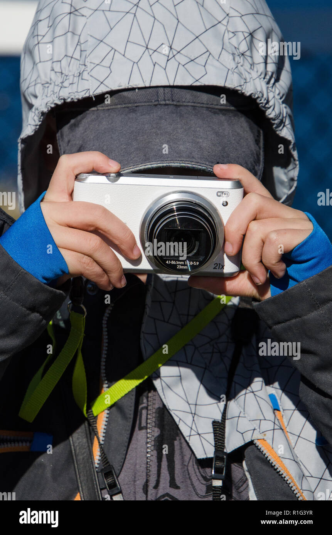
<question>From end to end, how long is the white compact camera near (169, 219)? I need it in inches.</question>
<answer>4.7 in</answer>
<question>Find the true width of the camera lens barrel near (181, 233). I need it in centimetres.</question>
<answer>5.2 cm</answer>
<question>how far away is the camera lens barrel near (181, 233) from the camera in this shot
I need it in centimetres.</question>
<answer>46.9 cm</answer>
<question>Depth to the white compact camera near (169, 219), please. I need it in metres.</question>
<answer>0.460 m</answer>
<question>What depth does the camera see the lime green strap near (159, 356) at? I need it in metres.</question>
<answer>0.517 m</answer>
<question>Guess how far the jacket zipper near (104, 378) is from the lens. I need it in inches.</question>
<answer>20.2 in</answer>
